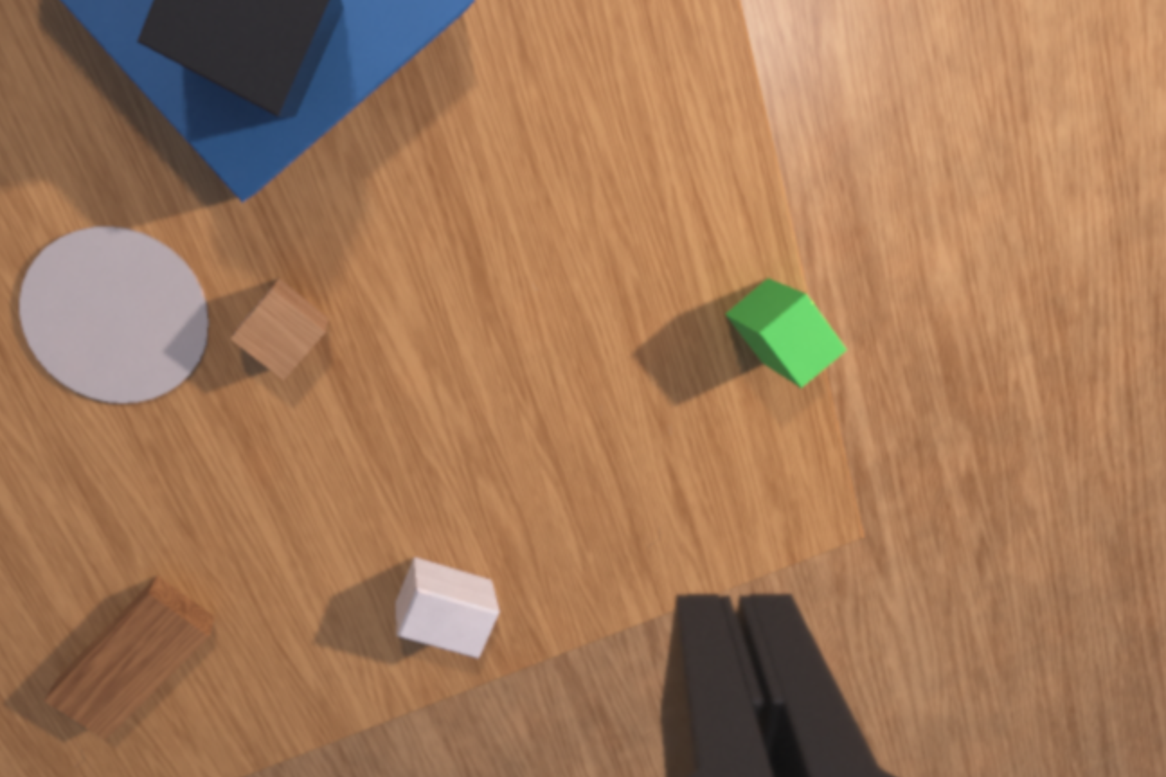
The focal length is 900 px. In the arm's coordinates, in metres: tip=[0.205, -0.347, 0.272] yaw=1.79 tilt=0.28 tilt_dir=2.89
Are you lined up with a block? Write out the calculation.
Block: pixel (281, 330)
Where the gripper would land: (459, 247)
Error right in the picture ≈ -0.086 m
Error up in the picture ≈ -0.032 m
Picture right, in the arm's axes = (cos(yaw), sin(yaw)) = (cos(1.79), sin(1.79)) = (-0.217, 0.976)
Picture up, in the arm's axes = (-sin(yaw), cos(yaw)) = (-0.976, -0.217)
Move = error right × picture right + error up × picture up = -0.086 × (-0.217, 0.976) + (-0.032) × (-0.976, -0.217) = (0.050, -0.077) m
New position = tip + move = (0.205, -0.347) + (0.050, -0.077) = (0.255, -0.424) m
Distance to move = √(0.050² + (-0.077)²) = 0.092 m
Lined up (within 0.02 m)? 0.092 ≥ 0.02, so no
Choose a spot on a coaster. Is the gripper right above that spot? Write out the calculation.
Coaster: pixel (114, 313)
Where the gripper would land: (459, 247)
Error right in the picture ≈ -0.167 m
Error up in the picture ≈ -0.027 m
Picture right, in the arm's axes = (cos(yaw), sin(yaw)) = (cos(1.79), sin(1.79)) = (-0.217, 0.976)
Picture up, in the arm's axes = (-sin(yaw), cos(yaw)) = (-0.976, -0.217)
Move = error right × picture right + error up × picture up = -0.167 × (-0.217, 0.976) + (-0.027) × (-0.976, -0.217) = (0.063, -0.157) m
New position = tip + move = (0.205, -0.347) + (0.063, -0.157) = (0.268, -0.504) m
Distance to move = √(0.063² + (-0.157)²) = 0.169 m
Lined up (within 0.02 m)? 0.169 ≥ 0.02, so no
